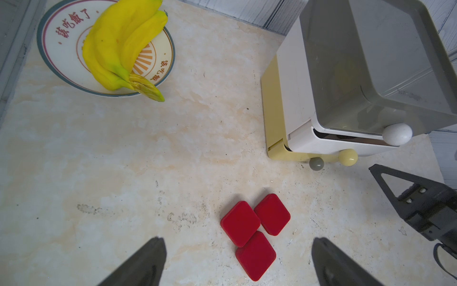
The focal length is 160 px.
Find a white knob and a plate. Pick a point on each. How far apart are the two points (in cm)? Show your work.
White knob: pixel (397, 133), depth ~ 20.3 cm
Plate: pixel (65, 25), depth ~ 27.1 cm
Difference across the image ~ 52.5 cm
Depth difference = 27.1 - 20.3 = 6.8 cm
Straight-line distance = sqrt(difference across the image**2 + depth difference**2) = sqrt(52.5**2 + 6.8**2) = 52.9 cm
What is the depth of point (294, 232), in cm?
32.2
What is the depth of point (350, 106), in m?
0.18
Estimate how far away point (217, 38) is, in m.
0.38
